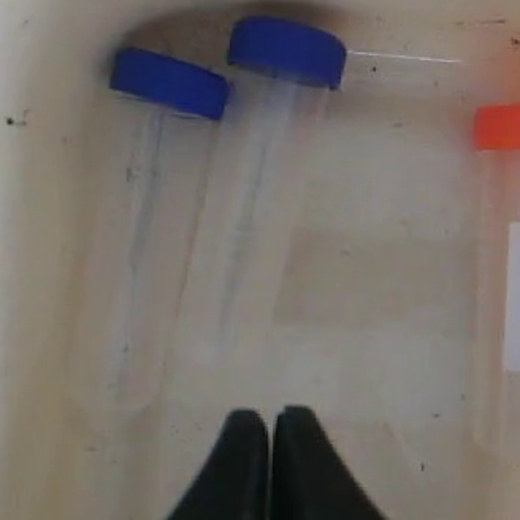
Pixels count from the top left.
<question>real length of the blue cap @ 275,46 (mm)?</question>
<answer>About 33 millimeters.</answer>
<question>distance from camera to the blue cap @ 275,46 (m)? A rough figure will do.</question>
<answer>0.21 meters or so.</answer>
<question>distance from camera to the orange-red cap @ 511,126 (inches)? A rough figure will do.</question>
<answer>9 inches.</answer>
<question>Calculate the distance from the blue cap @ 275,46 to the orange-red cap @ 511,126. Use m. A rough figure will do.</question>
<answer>Roughly 0.07 meters in a straight line.</answer>
